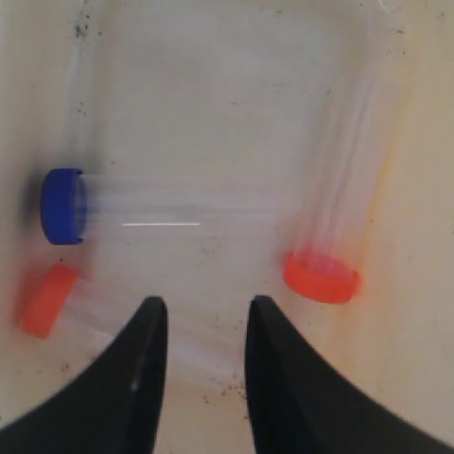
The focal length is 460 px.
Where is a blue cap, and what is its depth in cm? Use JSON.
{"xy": [63, 205], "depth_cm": 19.7}
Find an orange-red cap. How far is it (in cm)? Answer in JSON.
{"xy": [40, 314], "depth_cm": 21.7}
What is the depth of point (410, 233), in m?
0.191
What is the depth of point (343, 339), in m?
0.235
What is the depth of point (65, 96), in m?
0.208
